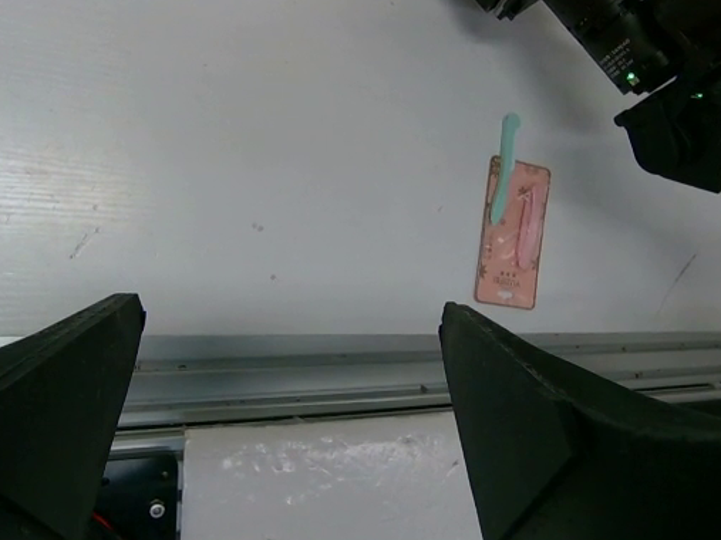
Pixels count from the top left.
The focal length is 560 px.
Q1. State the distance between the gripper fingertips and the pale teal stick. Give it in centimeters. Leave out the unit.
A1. 42.9

